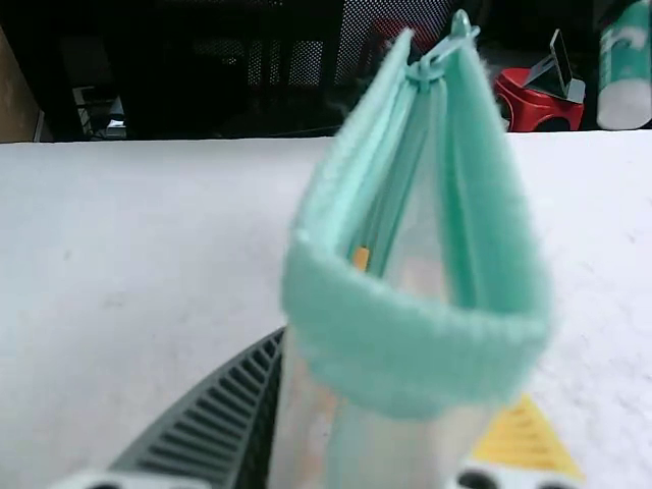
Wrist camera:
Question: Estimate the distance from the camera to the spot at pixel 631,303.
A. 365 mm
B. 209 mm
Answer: A.

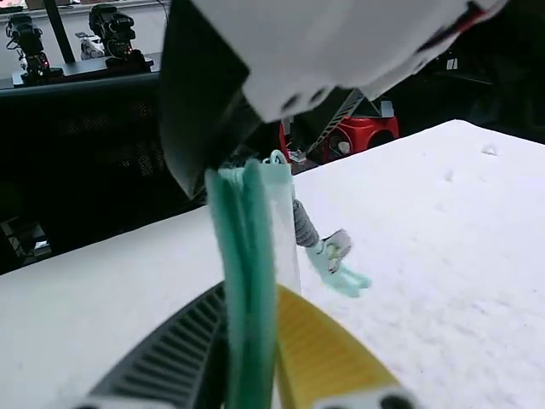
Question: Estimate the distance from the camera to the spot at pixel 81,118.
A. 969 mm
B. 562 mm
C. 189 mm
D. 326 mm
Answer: B.

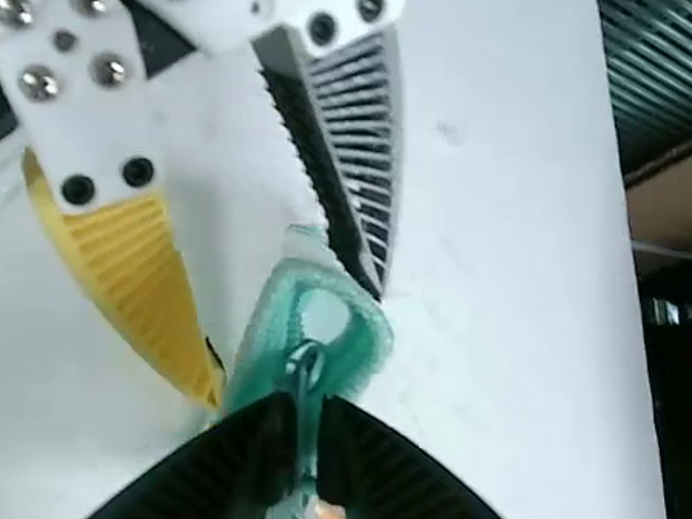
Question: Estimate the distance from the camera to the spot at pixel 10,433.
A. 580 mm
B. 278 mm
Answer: B.

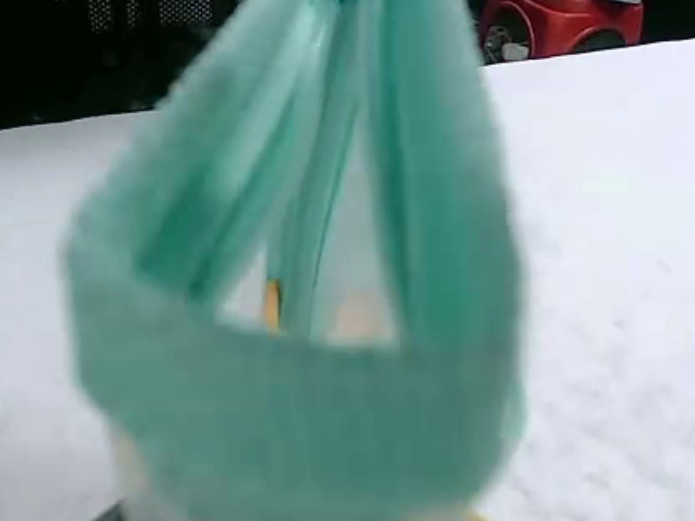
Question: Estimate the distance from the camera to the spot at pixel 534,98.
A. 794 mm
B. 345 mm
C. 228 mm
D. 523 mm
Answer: D.

